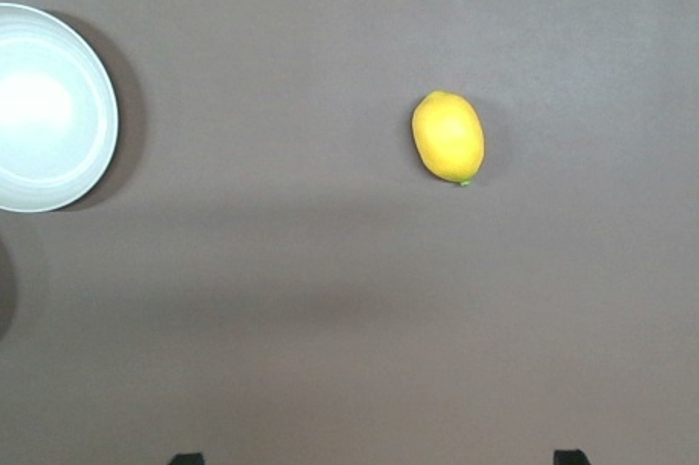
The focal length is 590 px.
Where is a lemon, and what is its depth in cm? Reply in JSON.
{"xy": [449, 134], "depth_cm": 53.4}
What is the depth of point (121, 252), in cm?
61.0
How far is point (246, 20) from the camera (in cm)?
56.8
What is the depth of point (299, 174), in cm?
59.4
